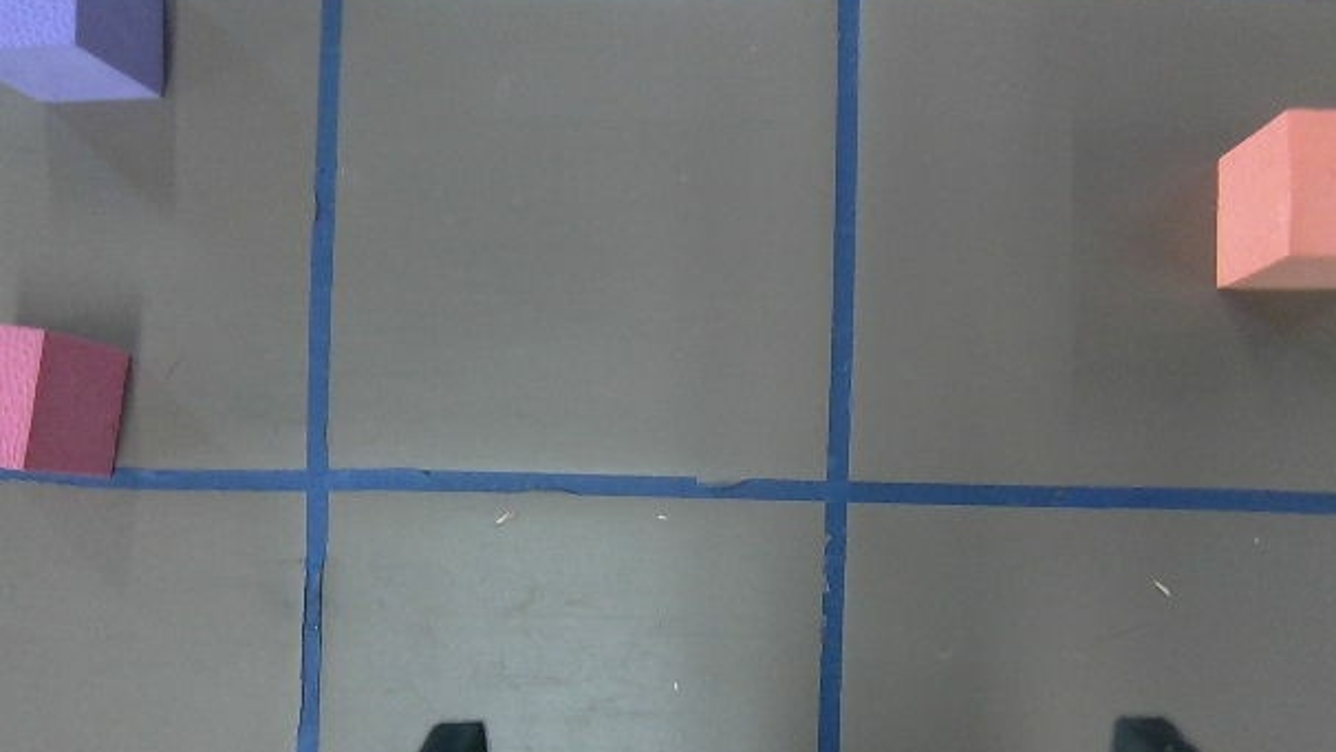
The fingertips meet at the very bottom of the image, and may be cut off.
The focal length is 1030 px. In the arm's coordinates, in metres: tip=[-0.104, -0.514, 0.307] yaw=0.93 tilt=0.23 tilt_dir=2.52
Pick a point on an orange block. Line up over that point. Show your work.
Orange block: at (1315, 188)
Going straight down, the gripper lands at: (769, 598)
Gap right in the image ≈ 0.214 m
Gap up in the image ≈ 0.162 m
Image right, in the arm's axes = (cos(yaw), sin(yaw)) = (cos(0.93), sin(0.93)) = (0.598, 0.802)
Image up, in the arm's axes = (-sin(yaw), cos(yaw)) = (-0.802, 0.598)
Move = gap right × image right + gap up × image up = 0.214 × (0.598, 0.802) + 0.162 × (-0.802, 0.598) = (-0.002, 0.269) m
New position = tip + move = (-0.104, -0.514) + (-0.002, 0.269) = (-0.106, -0.245) m
Length of the move = √((-0.002)² + 0.269²) = 0.269 m
Lined up before moving (within 0.02 m)? 0.269 ≥ 0.02, so no
